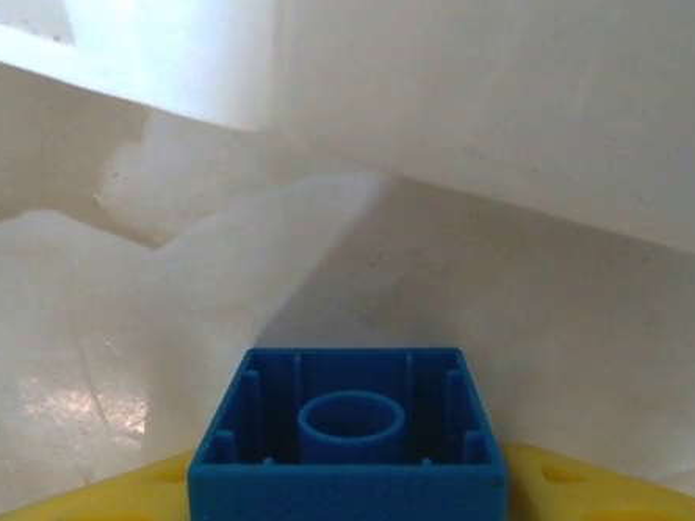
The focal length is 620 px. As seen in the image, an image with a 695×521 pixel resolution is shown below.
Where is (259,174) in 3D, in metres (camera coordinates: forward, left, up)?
(0.085, 0.012, 0.012)

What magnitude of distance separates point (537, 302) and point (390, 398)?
0.083 ft

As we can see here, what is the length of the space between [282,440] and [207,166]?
40 mm

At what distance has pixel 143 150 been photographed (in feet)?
0.279

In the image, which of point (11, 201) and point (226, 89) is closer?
point (226, 89)

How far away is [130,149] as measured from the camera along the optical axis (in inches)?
3.35

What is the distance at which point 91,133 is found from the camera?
0.278ft

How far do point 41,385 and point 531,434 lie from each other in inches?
2.93

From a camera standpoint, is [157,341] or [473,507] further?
[157,341]

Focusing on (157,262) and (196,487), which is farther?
(157,262)

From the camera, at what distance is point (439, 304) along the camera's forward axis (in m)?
0.089

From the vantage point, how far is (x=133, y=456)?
0.097m

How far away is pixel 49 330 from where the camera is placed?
0.092 meters

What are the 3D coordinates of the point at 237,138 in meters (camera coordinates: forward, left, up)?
(0.084, 0.015, 0.017)

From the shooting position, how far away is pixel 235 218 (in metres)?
0.087

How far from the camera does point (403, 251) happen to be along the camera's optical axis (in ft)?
0.287

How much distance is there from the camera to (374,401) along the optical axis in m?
0.082

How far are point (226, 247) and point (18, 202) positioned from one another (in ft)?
0.098

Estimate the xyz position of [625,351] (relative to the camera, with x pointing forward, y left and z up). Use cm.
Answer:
(9.0, -4.1, -1.3)

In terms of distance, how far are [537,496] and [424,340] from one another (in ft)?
0.087

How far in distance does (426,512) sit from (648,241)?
50 mm
